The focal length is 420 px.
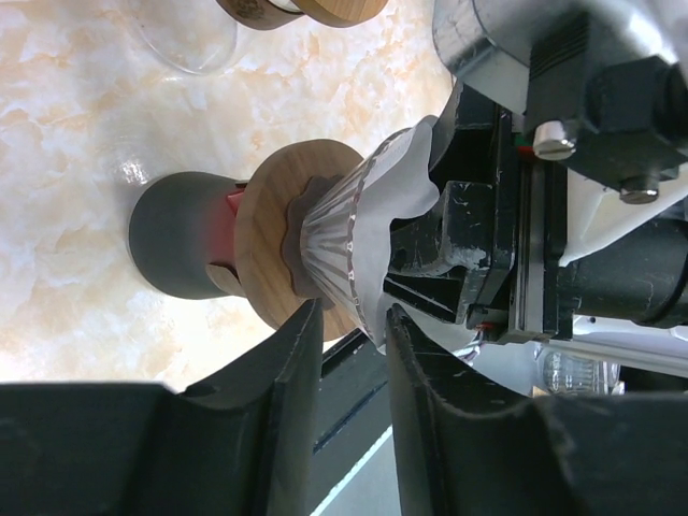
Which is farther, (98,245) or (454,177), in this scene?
(98,245)

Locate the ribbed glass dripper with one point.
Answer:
(333, 242)

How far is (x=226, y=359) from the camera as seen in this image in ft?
1.094

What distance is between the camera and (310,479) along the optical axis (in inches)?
15.66

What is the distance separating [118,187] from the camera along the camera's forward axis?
26.7cm

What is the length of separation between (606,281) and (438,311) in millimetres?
66

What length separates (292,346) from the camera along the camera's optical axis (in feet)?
0.327

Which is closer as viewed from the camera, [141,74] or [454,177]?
[454,177]

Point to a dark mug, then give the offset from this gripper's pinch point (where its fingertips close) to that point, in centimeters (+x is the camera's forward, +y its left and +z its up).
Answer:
(177, 237), offset (9.4, 10.1, 3.2)

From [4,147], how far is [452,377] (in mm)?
263

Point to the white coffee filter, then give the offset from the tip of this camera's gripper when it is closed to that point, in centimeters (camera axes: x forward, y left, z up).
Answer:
[403, 188], offset (-1.1, -1.7, 4.2)

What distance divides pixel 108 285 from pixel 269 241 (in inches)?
5.89

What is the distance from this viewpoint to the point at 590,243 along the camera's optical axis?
0.093 m

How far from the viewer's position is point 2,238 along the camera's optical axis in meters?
0.225

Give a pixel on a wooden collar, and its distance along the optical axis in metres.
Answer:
(269, 215), 0.179 metres

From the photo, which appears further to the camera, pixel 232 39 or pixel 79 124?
pixel 232 39

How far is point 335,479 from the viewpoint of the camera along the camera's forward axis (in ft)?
1.401

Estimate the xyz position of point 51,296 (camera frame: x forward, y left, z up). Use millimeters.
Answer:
(243, 175, -22)

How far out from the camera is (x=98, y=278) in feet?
0.858

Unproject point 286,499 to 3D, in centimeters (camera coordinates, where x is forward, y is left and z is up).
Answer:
(7.8, 1.2, -4.5)

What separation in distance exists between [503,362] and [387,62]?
53.9 centimetres
